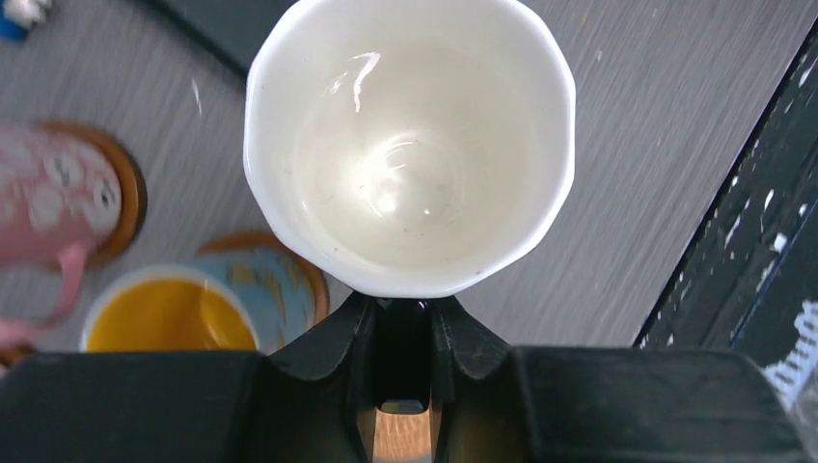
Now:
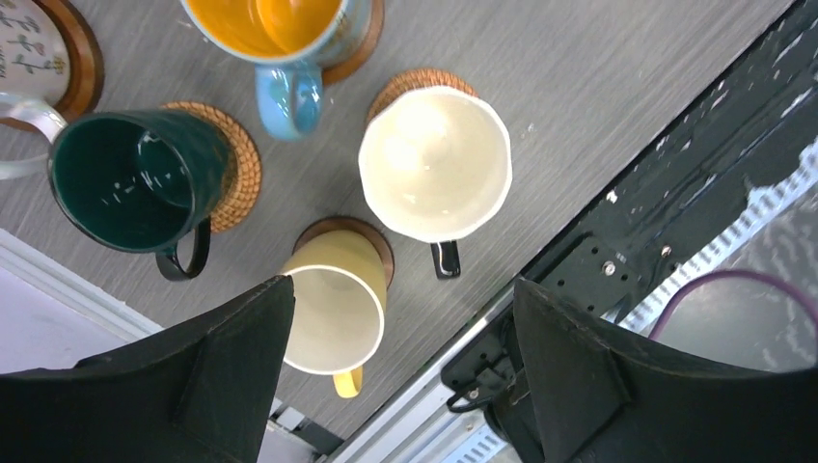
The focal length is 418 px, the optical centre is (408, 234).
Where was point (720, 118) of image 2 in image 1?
[694, 306]
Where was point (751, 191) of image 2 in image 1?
[761, 370]
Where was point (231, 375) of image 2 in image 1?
on the gripper
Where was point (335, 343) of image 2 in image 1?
out of view
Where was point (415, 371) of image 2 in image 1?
out of view
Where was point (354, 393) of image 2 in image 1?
out of view
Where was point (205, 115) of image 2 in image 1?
hidden
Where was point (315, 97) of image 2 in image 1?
hidden
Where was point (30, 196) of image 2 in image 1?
out of view
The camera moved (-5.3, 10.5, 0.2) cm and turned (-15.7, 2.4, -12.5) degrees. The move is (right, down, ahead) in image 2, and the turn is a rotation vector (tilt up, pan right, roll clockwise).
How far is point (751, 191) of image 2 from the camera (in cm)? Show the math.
In image 1: (761, 370)
Lens distortion: small
Corrected for the turn = (761, 370) rotated by (15.7, -2.4, 12.5) degrees = (688, 313)
Shift in y = 313 - 191 = 122 px
Pixels from centre = 313 - 234 = 79 px
Depth = (focal length * move down - pixels from centre * move ahead) / shift = (418 * 10.5 - 79 * 0.2) / 122 = (4389 - 15.8) / 122 = 4373.2 / 122 = 35.8 cm
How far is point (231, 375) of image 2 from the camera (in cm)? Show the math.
In image 1: it moves with the camera, so can't triangulate
Estimated depth ~ 9.8 cm
